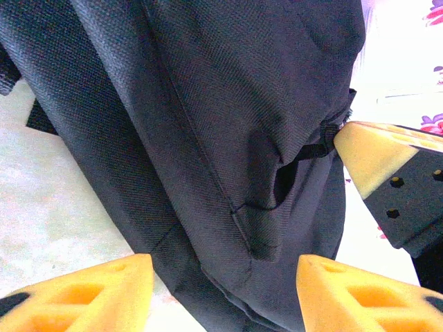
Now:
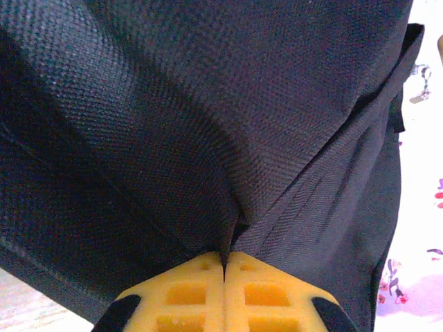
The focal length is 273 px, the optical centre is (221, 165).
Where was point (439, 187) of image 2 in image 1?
hidden
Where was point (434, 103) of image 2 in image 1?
hidden
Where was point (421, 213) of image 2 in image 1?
[367, 243]
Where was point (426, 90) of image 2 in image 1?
hidden
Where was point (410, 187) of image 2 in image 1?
[358, 219]
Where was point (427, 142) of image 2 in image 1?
hidden
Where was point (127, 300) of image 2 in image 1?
on the gripper
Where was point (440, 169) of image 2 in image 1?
hidden
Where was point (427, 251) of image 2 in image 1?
hidden
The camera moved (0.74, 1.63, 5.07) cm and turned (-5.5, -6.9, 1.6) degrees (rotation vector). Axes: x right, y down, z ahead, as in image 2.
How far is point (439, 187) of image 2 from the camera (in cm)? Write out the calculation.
Same point in image 1: hidden, so can't triangulate
Depth by eye ≈ 61.5 cm
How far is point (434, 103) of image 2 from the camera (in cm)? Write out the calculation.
Same point in image 1: hidden, so can't triangulate
Depth by eye ≈ 36.2 cm
